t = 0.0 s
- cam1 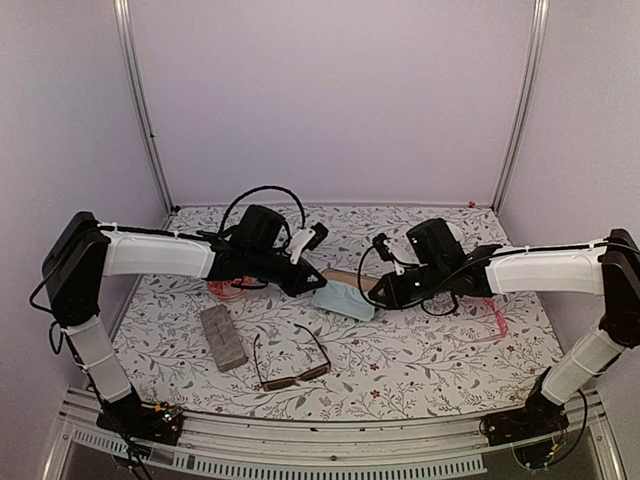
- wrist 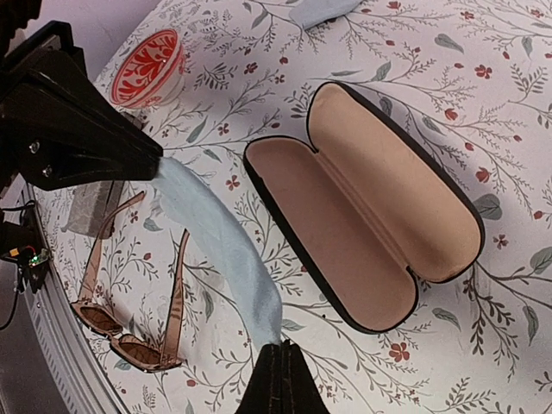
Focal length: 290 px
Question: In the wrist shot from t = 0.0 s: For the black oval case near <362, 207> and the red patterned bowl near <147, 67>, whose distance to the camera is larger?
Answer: the red patterned bowl

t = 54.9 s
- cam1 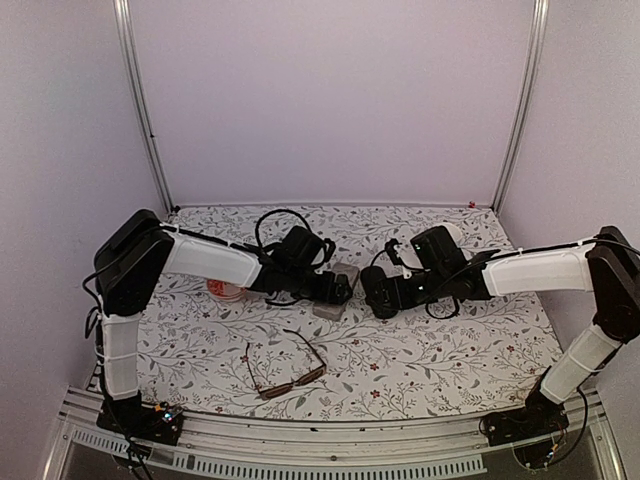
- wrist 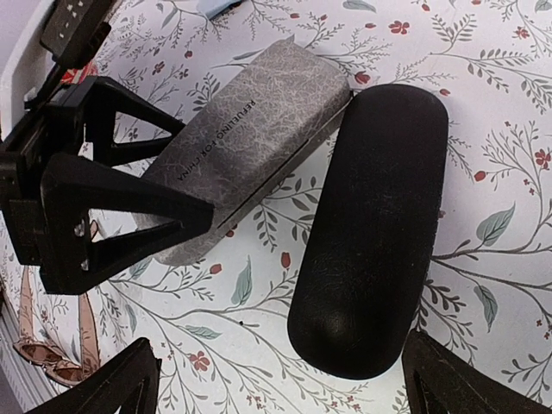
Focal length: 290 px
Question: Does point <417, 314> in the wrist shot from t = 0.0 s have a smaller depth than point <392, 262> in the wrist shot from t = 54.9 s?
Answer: no

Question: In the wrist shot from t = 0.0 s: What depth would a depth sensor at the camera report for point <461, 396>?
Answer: around 14.0 cm

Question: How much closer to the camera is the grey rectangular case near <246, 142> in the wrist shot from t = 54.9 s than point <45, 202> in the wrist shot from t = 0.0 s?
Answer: 26.8 cm

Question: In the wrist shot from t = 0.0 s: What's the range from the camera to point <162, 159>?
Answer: around 12.6 cm

